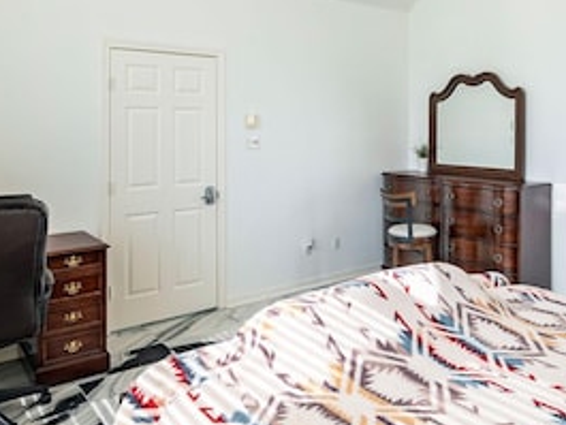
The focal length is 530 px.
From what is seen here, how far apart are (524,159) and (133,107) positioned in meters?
3.19

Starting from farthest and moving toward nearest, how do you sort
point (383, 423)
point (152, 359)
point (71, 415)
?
point (152, 359) → point (71, 415) → point (383, 423)

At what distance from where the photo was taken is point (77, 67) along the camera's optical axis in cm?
386

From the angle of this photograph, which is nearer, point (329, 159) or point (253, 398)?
point (253, 398)

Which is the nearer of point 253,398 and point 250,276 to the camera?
point 253,398

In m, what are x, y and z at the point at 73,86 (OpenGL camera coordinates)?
(-1.42, 0.91, -3.86)

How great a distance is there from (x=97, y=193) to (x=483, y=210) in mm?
2953

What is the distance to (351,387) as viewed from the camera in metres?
1.68

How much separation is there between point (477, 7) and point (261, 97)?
2175 millimetres

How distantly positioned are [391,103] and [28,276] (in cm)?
370

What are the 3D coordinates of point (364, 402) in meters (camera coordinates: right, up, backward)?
(0.25, -0.52, -1.59)

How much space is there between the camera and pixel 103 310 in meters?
3.61

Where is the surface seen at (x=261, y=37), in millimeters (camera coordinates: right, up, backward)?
(-167, 1547, -4533)

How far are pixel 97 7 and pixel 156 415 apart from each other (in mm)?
3069

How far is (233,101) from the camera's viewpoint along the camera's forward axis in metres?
4.48

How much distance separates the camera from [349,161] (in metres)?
5.20

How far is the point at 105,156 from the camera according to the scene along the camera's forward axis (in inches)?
159

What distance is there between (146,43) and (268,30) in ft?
3.53

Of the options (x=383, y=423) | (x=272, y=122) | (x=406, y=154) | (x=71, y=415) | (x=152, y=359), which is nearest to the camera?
(x=383, y=423)

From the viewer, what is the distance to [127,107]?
409cm

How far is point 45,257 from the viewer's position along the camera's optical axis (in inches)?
123

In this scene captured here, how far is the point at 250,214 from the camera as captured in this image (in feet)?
15.5

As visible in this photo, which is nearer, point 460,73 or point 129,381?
point 129,381
